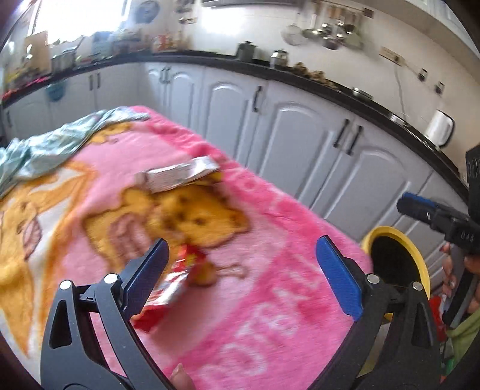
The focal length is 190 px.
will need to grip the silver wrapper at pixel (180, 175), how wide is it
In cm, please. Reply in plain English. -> Edge to edge, the silver wrapper at pixel (180, 175) spans 3.5 cm.
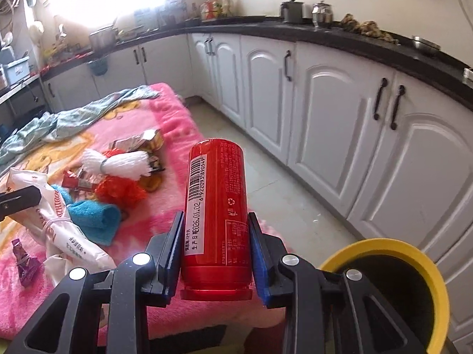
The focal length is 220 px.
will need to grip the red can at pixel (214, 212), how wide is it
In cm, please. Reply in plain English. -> Edge to edge, the red can at pixel (214, 212) spans 3.1 cm.
